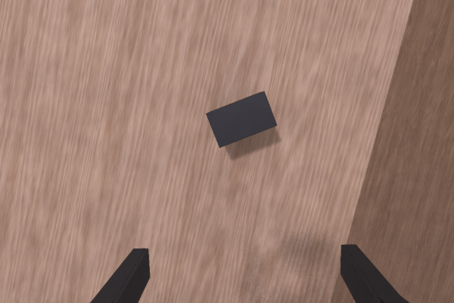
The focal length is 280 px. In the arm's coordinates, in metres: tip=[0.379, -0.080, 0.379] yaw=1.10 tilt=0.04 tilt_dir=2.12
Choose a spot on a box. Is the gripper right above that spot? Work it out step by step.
Box: pixel (241, 119)
Spot straight below the gripper: (238, 144)
Gap right in the image ≈ 0.005 m
Gap up in the image ≈ 0.039 m
Image right, in the arm's axes = (cos(yaw), sin(yaw)) = (cos(1.10), sin(1.10)) = (0.454, 0.891)
Image up, in the arm's axes = (-sin(yaw), cos(yaw)) = (-0.891, 0.454)
Move = gap right × image right + gap up × image up = 0.005 × (0.454, 0.891) + 0.039 × (-0.891, 0.454) = (-0.032, 0.022) m
Goal = tip + move = (0.379, -0.080) + (-0.032, 0.022) = (0.347, -0.058) m
Distance to move = √((-0.032)² + 0.022²) = 0.039 m
Lined up (within 0.02 m)? 0.039 ≥ 0.02, so no
